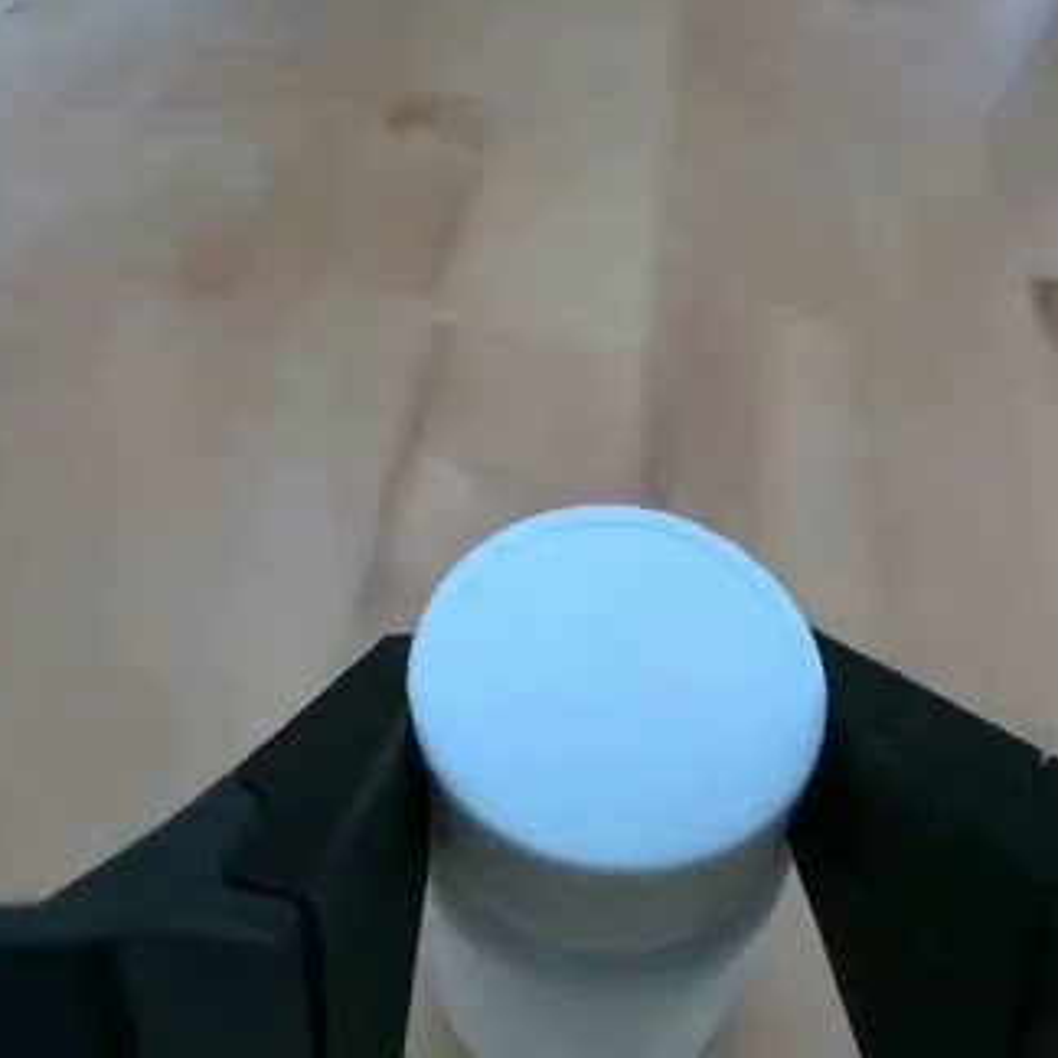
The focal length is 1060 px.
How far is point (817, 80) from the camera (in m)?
0.316
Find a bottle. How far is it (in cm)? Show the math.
Location: (618, 671)
Endpoints: (435, 782), (804, 782)
Apparent size = 804 - 435 = 369 px
Actual size: about 2.9 cm
Depth = focal length * actual size / apparent size = 1060 * 2.9 / 369 = 8.3 cm
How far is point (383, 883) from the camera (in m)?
0.078
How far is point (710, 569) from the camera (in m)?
0.095
